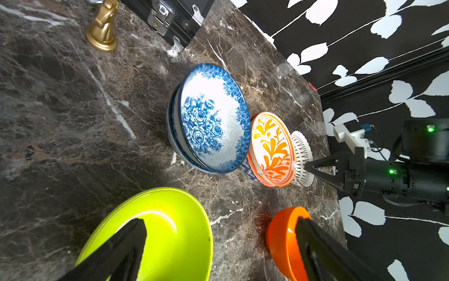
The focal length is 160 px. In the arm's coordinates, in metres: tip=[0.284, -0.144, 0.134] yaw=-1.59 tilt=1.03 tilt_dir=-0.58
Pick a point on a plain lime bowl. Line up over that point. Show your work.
Plain lime bowl: at (178, 250)
Spot straight below the gripper: (156, 213)
Offset right in the picture: about 0.031 m
Offset up in the picture: about -0.037 m
Picture right, in the arm's axes = (cos(yaw), sin(yaw)) = (cos(-1.59), sin(-1.59)) = (-0.019, -1.000)
Picture up, in the arm's axes = (-sin(yaw), cos(yaw)) = (1.000, -0.019)
Move = offset right * picture right + offset up * picture up = 0.031 * (-0.019, -1.000) + (-0.037) * (1.000, -0.019) = (-0.038, -0.030) m
New position = tip + move = (0.284, -0.144) + (-0.038, -0.030) = (0.246, -0.174) m
Distance to move = sqrt((-0.038)^2 + (-0.030)^2) = 0.048 m
Lined up before moving (within 0.02 m)? 0.048 >= 0.02, so no
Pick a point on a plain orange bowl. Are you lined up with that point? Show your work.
Plain orange bowl: at (281, 235)
Spot straight below the gripper: (156, 213)
Offset right in the picture: about 0.191 m
Offset up in the picture: about -0.040 m
Picture right, in the arm's axes = (cos(yaw), sin(yaw)) = (cos(-1.59), sin(-1.59)) = (-0.019, -1.000)
Picture up, in the arm's axes = (-sin(yaw), cos(yaw)) = (1.000, -0.019)
Move = offset right * picture right + offset up * picture up = 0.191 * (-0.019, -1.000) + (-0.040) * (1.000, -0.019) = (-0.044, -0.190) m
New position = tip + move = (0.284, -0.144) + (-0.044, -0.190) = (0.240, -0.334) m
Distance to move = sqrt((-0.044)^2 + (-0.190)^2) = 0.195 m
Lined up (within 0.02 m)? 0.195 >= 0.02, so no
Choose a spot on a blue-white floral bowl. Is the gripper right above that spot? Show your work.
Blue-white floral bowl: at (214, 114)
Spot straight below the gripper: (156, 213)
Offset right in the picture: about 0.061 m
Offset up in the picture: about 0.122 m
Picture right, in the arm's axes = (cos(yaw), sin(yaw)) = (cos(-1.59), sin(-1.59)) = (-0.019, -1.000)
Picture up, in the arm's axes = (-sin(yaw), cos(yaw)) = (1.000, -0.019)
Move = offset right * picture right + offset up * picture up = 0.061 * (-0.019, -1.000) + 0.122 * (1.000, -0.019) = (0.121, -0.063) m
New position = tip + move = (0.284, -0.144) + (0.121, -0.063) = (0.405, -0.207) m
Distance to move = sqrt(0.121^2 + (-0.063)^2) = 0.136 m
Lined up (within 0.02 m)? 0.136 >= 0.02, so no
